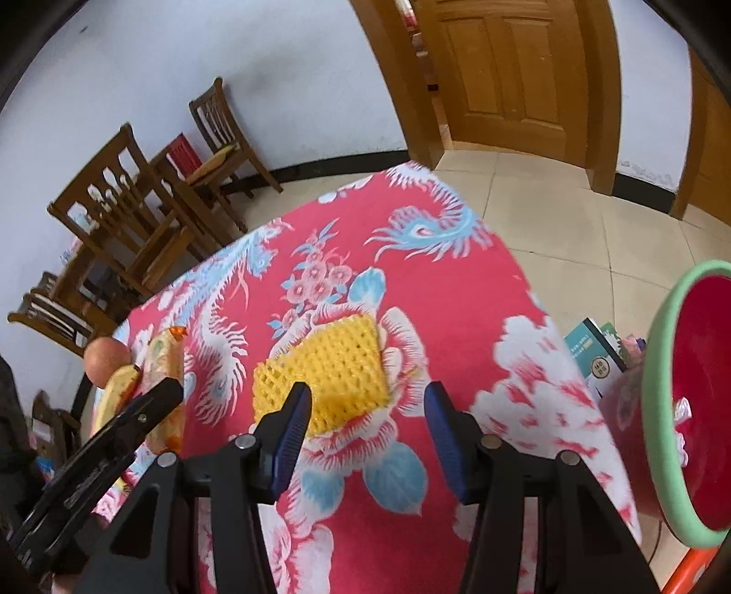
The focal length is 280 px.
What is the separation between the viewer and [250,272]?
10.48 inches

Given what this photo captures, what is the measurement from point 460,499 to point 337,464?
0.09 m

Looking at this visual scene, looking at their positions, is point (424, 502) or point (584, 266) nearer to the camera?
point (424, 502)

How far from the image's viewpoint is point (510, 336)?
14.4 cm

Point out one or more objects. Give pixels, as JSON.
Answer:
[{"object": "foam net", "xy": [329, 366]}]

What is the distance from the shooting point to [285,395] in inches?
6.03

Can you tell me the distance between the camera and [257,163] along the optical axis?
1.46 meters

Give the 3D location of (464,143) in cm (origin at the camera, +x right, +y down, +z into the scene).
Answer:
(55.1, -97.0, 127.5)

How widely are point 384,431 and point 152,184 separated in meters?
1.16

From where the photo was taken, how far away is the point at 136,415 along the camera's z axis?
0.347 feet

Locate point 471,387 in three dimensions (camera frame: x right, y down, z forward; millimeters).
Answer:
(56, 36, 137)

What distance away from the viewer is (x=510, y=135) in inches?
41.67

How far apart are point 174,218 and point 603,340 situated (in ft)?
4.41

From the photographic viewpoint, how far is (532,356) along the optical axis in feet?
0.44

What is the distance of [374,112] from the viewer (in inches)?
41.40

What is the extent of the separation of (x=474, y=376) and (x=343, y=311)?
99 millimetres

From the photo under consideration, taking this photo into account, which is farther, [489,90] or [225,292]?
[489,90]

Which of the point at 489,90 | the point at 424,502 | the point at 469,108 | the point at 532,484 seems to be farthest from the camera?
the point at 469,108
